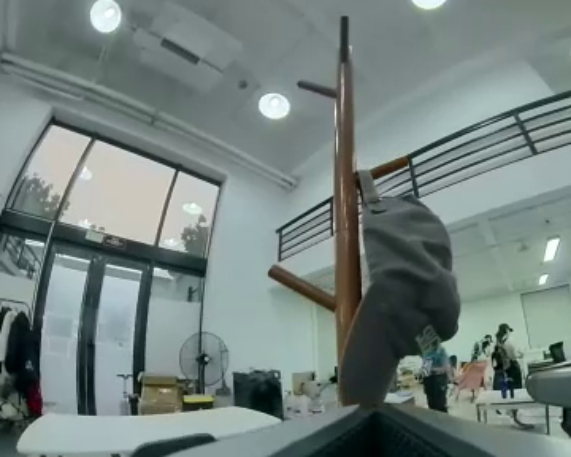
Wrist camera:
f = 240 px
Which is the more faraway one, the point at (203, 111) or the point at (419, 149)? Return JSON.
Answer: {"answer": "point at (203, 111)"}
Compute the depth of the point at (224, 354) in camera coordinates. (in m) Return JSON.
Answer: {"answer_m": 3.38}
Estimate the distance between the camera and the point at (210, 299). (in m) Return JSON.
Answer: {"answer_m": 3.79}
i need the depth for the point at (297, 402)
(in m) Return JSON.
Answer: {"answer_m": 3.12}
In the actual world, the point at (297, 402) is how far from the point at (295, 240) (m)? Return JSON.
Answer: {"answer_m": 2.78}
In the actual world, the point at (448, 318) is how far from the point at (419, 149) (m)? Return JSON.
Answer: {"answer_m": 3.42}
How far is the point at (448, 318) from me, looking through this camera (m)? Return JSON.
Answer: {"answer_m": 0.18}
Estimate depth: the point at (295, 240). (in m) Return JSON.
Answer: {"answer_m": 4.47}
